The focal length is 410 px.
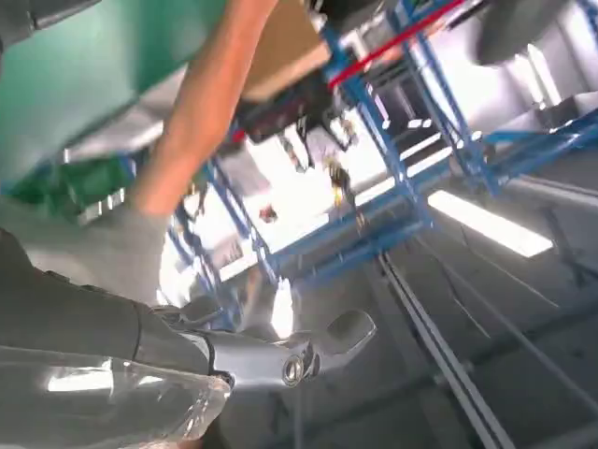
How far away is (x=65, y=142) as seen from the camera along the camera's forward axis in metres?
0.842

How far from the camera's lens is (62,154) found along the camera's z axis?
0.907m

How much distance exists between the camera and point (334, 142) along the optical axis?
11.661 ft

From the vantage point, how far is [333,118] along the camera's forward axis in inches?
142.55

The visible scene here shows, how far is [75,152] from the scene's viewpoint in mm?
960

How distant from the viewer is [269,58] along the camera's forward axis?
33.54 inches

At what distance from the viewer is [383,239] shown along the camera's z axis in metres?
2.790

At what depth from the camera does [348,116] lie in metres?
3.594

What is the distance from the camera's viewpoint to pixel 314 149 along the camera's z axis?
3568 millimetres
